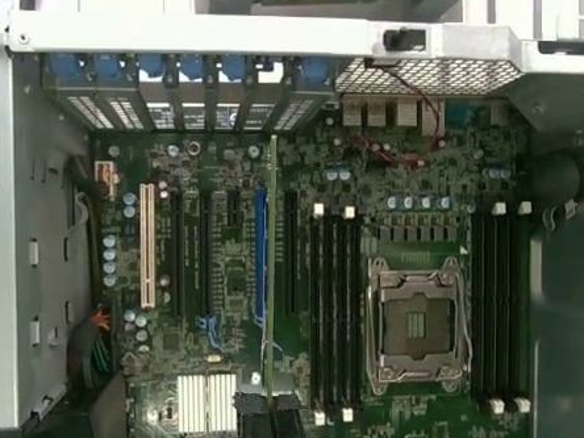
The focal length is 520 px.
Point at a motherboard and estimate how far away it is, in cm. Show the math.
Location: (362, 209)
Opposite edges: (103, 295), (520, 291)
Apparent size = sqrt((520 - 103)**2 + (295 - 291)**2) = 417 px
Actual size ~ 31.1 cm
Depth = focal length * actual size / apparent size = 520 * 31.1 / 417 = 38.8 cm
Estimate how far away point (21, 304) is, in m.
0.233
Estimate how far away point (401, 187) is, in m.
0.386
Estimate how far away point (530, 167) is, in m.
0.390
